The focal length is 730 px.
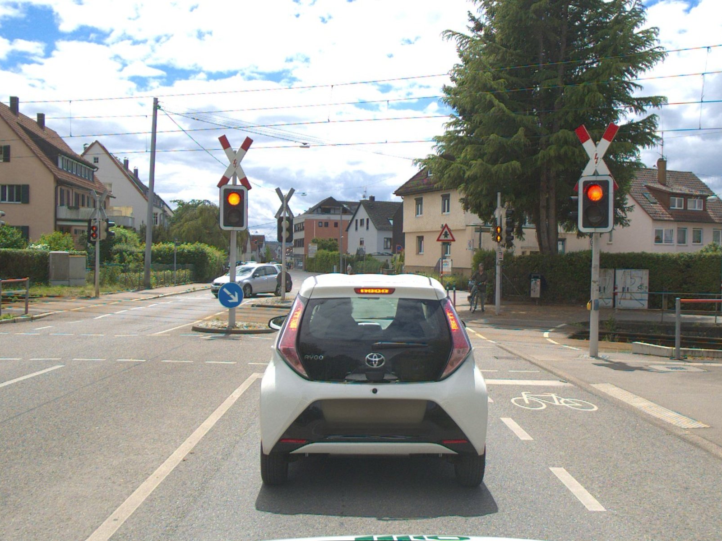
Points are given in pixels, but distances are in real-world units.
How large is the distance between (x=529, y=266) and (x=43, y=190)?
3967cm

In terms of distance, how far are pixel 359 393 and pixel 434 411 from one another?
0.52 m

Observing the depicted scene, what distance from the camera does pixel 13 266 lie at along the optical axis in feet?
111

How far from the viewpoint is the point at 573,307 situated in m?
27.0

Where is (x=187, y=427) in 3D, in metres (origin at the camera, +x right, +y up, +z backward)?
(-1.66, -1.43, -7.01)

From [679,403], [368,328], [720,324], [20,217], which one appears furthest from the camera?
[20,217]

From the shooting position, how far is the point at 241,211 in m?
17.0

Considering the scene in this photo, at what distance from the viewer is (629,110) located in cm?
2756

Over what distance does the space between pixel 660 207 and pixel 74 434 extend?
193 feet

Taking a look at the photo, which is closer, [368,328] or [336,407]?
[336,407]

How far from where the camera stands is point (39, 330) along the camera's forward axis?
17100 mm

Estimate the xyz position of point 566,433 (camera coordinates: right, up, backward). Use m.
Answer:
(1.99, -1.51, -7.05)

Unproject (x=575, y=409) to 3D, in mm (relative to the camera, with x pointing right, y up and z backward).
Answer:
(2423, -1504, -8214)

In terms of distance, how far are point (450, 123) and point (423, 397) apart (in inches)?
933

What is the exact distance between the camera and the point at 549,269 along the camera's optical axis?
2776 cm

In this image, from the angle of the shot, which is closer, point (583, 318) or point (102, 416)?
point (102, 416)

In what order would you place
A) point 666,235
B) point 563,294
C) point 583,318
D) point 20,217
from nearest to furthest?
point 583,318 → point 563,294 → point 20,217 → point 666,235

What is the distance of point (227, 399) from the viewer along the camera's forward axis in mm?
8517

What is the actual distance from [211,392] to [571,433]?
4.30 meters

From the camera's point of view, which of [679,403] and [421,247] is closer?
[679,403]

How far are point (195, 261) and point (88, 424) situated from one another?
4841cm

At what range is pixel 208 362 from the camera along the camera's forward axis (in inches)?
461

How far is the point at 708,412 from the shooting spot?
311 inches
